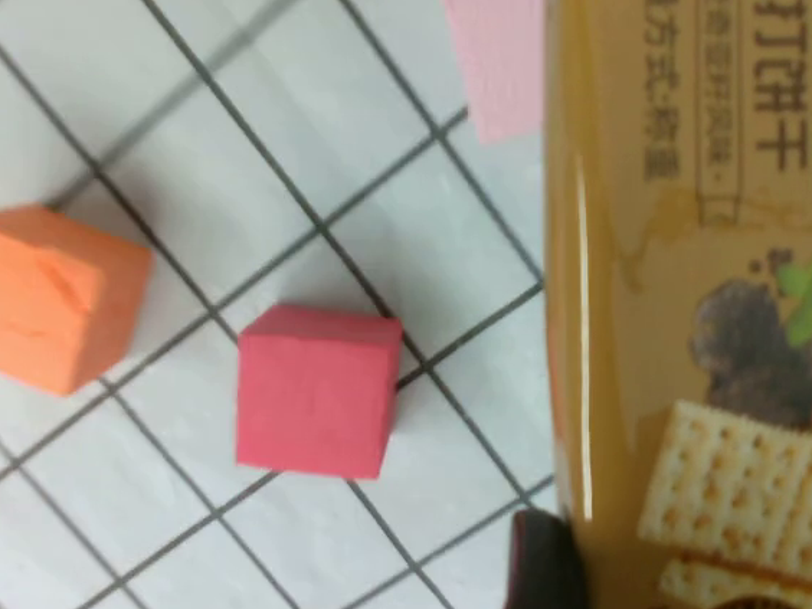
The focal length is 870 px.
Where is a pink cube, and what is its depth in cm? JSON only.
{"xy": [318, 370], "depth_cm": 22.2}
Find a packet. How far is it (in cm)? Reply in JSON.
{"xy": [709, 104], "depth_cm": 8.6}
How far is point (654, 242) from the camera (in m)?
0.087
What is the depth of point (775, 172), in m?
0.087
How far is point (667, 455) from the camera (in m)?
0.088
